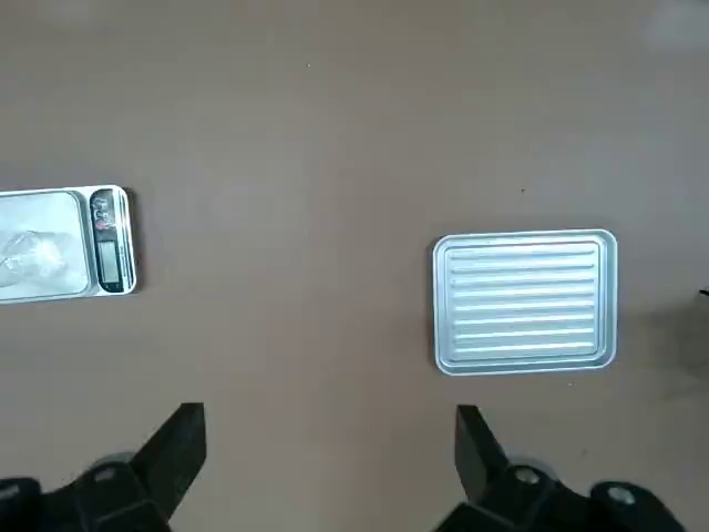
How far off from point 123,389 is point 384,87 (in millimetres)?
561

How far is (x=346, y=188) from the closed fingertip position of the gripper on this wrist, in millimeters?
463

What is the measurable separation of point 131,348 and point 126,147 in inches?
10.98

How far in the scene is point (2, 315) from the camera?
60.0 centimetres

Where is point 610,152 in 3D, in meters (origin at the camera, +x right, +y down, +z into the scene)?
(0.351, -0.165, 0.588)

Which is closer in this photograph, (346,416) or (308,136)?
(308,136)

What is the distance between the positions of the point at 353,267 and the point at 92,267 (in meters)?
0.35

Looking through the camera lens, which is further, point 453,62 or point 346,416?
point 346,416

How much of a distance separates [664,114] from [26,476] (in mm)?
1040

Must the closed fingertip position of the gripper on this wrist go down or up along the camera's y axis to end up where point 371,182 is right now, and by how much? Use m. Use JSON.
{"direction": "up", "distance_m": 0.174}

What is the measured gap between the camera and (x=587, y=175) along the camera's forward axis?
1.939 feet

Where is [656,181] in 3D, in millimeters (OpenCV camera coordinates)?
(417, -127, 593)

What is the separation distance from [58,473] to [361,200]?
1.949ft

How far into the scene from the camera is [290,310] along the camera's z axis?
0.60 metres

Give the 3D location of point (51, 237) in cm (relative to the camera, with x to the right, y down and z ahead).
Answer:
(-40.5, -4.6, 56.6)

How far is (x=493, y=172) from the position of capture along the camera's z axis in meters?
0.59

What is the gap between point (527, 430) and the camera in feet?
2.05

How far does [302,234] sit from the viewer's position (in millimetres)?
594

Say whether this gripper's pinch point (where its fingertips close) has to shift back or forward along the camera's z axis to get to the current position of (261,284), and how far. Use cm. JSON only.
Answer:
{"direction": "forward", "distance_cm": 44.5}

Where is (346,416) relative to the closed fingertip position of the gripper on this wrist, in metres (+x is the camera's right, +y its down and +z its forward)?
(-0.007, 0.157, 0.464)

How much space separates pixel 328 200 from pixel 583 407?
475 millimetres

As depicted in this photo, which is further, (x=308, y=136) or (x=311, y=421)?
(x=311, y=421)

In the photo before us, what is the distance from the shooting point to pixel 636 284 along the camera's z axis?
23.88 inches

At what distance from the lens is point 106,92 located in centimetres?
57.3

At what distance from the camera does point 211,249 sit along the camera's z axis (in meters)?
0.59
